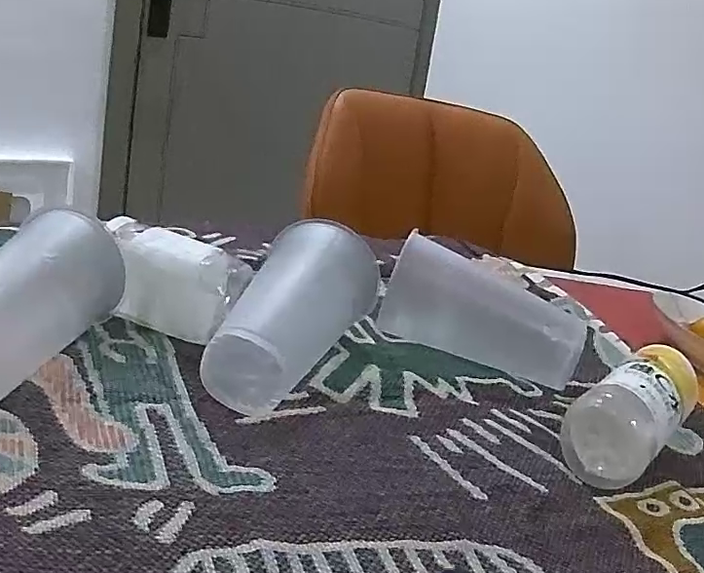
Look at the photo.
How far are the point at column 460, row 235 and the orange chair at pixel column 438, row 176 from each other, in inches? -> 4
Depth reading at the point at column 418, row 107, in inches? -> 43
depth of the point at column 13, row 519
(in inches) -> 11
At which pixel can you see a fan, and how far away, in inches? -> not in frame
